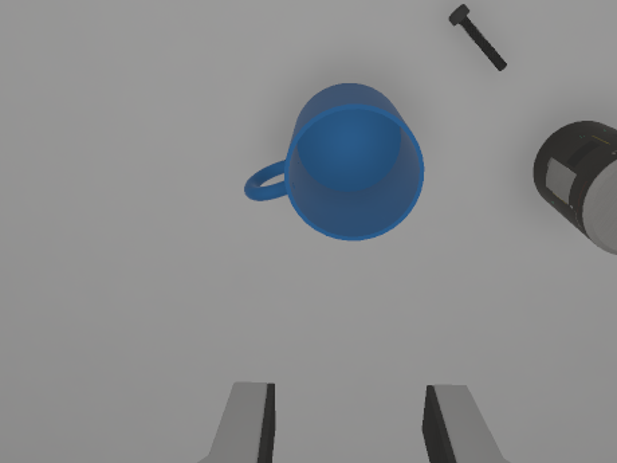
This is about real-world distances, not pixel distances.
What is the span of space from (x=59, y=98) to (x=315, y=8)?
216 mm

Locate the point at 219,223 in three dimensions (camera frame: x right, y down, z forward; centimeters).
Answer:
(-7.8, -0.7, 50.3)

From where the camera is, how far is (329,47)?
449 millimetres

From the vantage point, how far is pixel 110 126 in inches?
18.74

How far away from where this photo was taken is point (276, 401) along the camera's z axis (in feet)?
1.869

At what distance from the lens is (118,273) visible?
52.3 cm

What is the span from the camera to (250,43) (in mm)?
450

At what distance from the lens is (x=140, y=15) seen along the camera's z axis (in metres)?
0.445

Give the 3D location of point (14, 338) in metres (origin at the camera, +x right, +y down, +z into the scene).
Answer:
(-0.283, 0.104, 0.552)

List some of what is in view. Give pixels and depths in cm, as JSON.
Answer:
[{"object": "mug", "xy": [348, 165], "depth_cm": 47.7}, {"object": "bolt", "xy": [476, 35], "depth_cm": 43.2}, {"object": "can", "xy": [616, 187], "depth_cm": 36.8}]

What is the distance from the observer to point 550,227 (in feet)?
1.623

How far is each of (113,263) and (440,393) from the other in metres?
0.429

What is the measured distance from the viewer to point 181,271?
0.521m

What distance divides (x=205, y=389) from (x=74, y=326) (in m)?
0.139
